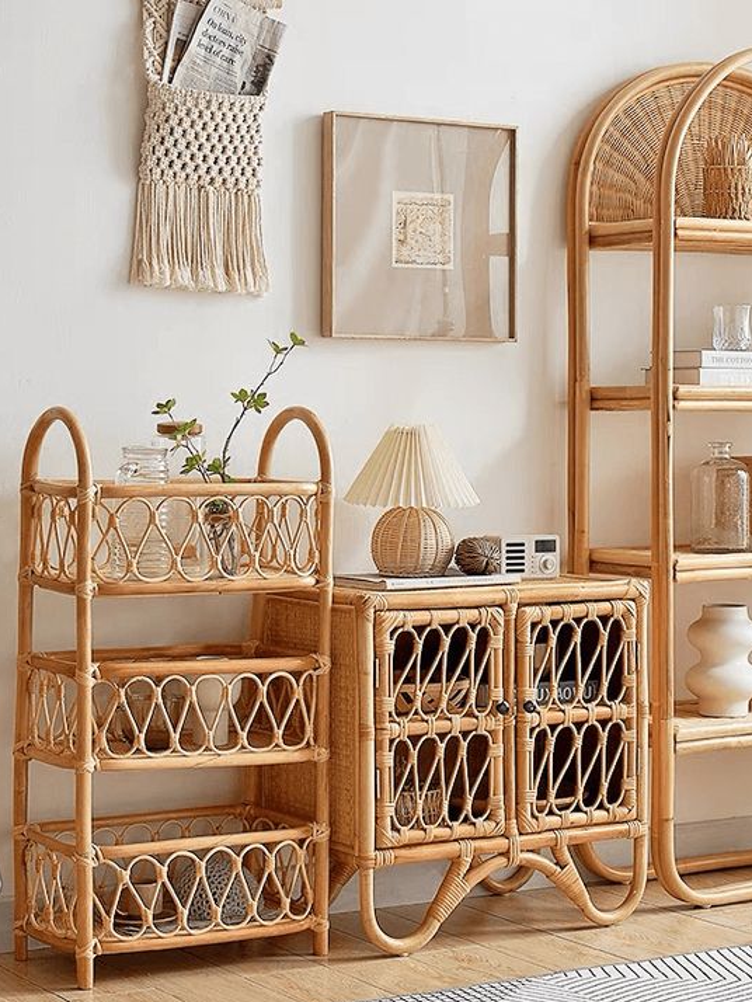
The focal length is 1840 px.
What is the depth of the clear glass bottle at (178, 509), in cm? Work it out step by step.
Endpoints: (179, 420), (185, 575)
True size ≈ 26.7 cm
Size in the image = √((185 − 179)² + (575 − 420)²) = 155 px
Distance = focal length × true size ÷ size in the image = 1840 × 26.7 ÷ 155 = 317.0 cm
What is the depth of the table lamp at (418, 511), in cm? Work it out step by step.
Endpoints: (411, 425), (411, 577)
True size ≈ 28.3 cm
Size in the image = 577 − 425 = 152 px
Distance = focal length × true size ÷ size in the image = 1840 × 28.3 ÷ 152 = 342.6 cm
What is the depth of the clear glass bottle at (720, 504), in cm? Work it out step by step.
Endpoints: (720, 441), (720, 552)
True size ≈ 22.7 cm
Size in the image = 552 − 441 = 111 px
Distance = focal length × true size ÷ size in the image = 1840 × 22.7 ÷ 111 = 376.3 cm
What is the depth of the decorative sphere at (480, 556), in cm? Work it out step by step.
Endpoints: (454, 555), (501, 555)
True size ≈ 8.8 cm
Size in the image = 501 − 454 = 47 px
Distance = focal length × true size ÷ size in the image = 1840 × 8.8 ÷ 47 = 344.5 cm
